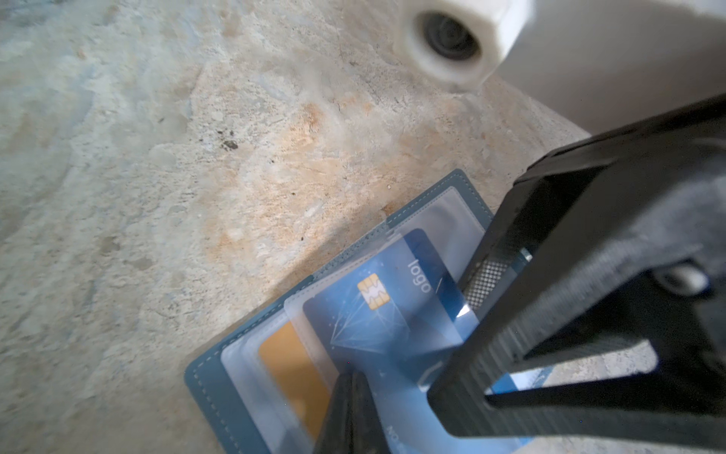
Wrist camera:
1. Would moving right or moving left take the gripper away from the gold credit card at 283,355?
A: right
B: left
A
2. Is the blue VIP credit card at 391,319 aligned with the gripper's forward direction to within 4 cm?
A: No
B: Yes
B
